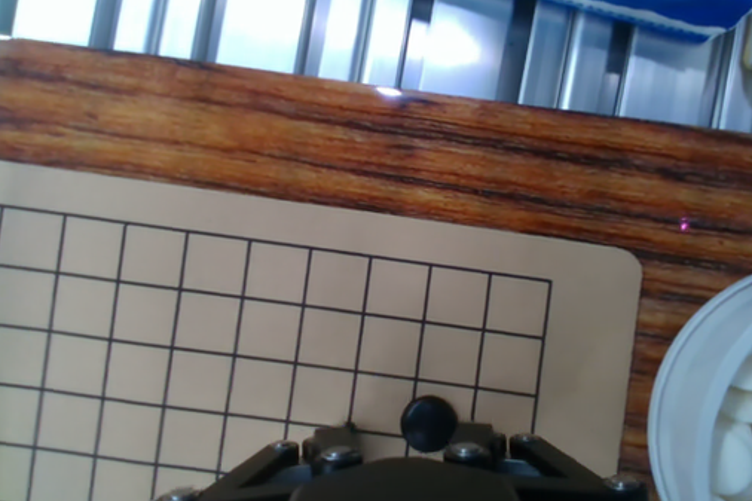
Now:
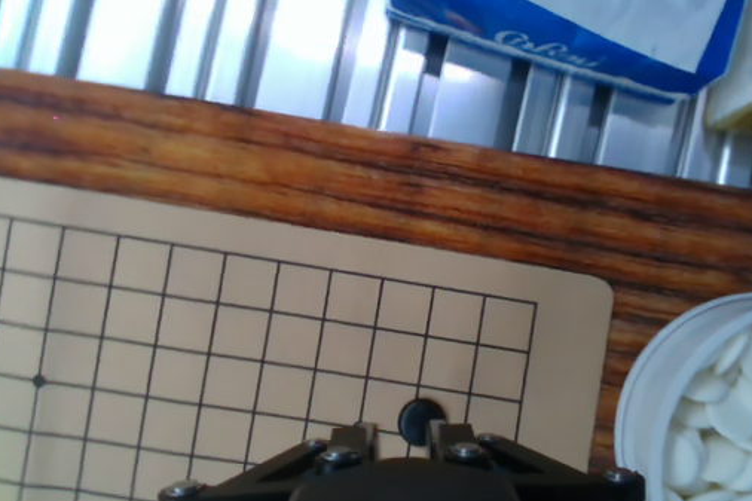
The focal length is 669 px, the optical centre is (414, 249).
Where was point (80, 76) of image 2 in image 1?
[16, 33]
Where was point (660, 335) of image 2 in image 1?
[699, 314]
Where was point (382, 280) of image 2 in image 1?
[370, 258]
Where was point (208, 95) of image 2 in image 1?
[162, 50]
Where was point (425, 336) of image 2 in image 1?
[423, 322]
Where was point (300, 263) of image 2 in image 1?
[274, 241]
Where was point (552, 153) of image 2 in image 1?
[564, 105]
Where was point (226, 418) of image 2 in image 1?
[194, 421]
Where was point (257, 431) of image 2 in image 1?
[230, 436]
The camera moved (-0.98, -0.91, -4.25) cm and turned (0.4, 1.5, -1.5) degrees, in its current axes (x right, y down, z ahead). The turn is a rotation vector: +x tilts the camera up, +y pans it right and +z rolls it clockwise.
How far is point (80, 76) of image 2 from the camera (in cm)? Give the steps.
In image 1: (16, 33)
Lens distortion: small
With the camera's turn undone = (16, 33) rotated by (-0.4, -1.5, 1.5) degrees = (-1, 24)
Disparity in x = -1 - 80 = -81 px
Pixels from centre = -1 - 414 = -415 px
Depth = (focal length × move right - pixels from centre × move ahead) / disparity = (669 × (-0.98) - (-415) × (-4.25)) / (-81) = (-655.62 - 1763.75) / (-81) = -2419.37 / (-81) = 29.9 cm
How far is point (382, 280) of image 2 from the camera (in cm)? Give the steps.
In image 1: (370, 258)
Lens distortion: small
With the camera's turn undone = (370, 258) rotated by (-0.4, -1.5, 1.5) degrees = (352, 261)
Disparity in x = 352 - 382 = -30 px
Pixels from centre = 352 - 414 = -62 px
Depth = (focal length × move right - pixels from centre × move ahead) / disparity = (669 × (-0.98) - (-62) × (-4.25)) / (-30) = (-655.62 - 263.5) / (-30) = -919.12 / (-30) = 30.6 cm
